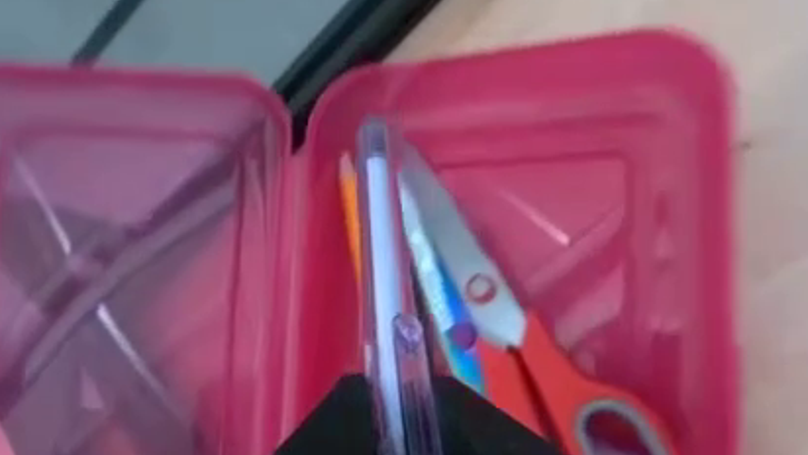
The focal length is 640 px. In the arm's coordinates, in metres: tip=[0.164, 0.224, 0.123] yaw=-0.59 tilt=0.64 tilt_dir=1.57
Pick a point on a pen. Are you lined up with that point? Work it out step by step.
Pen: at (403, 389)
Going straight down, the gripper lands at: (402, 406)
Error right in the picture: about 0.003 m
Error up in the picture: about 0.003 m
Picture right, in the arm's axes = (cos(yaw), sin(yaw)) = (cos(-0.59), sin(-0.59)) = (0.831, -0.556)
Picture up, in the arm's axes = (-sin(yaw), cos(yaw)) = (0.556, 0.831)
Move = error right * picture right + error up * picture up = 0.003 * (0.831, -0.556) + 0.003 * (0.556, 0.831) = (0.004, 0.001) m
Goal = tip + move = (0.164, 0.224) + (0.004, 0.001) = (0.168, 0.225) m
Distance to move = sqrt(0.004^2 + 0.001^2) = 0.004 m
Lined up (within 0.02 m)? 0.004 < 0.02, so yes
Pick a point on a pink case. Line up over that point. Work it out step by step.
Pink case: at (693, 232)
Going straight down, the gripper lands at: (402, 406)
Error right in the picture: about 0.063 m
Error up in the picture: about 0.058 m
Picture right, in the arm's axes = (cos(yaw), sin(yaw)) = (cos(-0.59), sin(-0.59)) = (0.831, -0.556)
Picture up, in the arm's axes = (-sin(yaw), cos(yaw)) = (0.556, 0.831)
Move = error right * picture right + error up * picture up = 0.063 * (0.831, -0.556) + 0.058 * (0.556, 0.831) = (0.085, 0.013) m
Goal = tip + move = (0.164, 0.224) + (0.085, 0.013) = (0.249, 0.237) m
Distance to move = sqrt(0.085^2 + 0.013^2) = 0.086 m
Lined up already (within 0.02 m)? 0.086 >= 0.02, so no
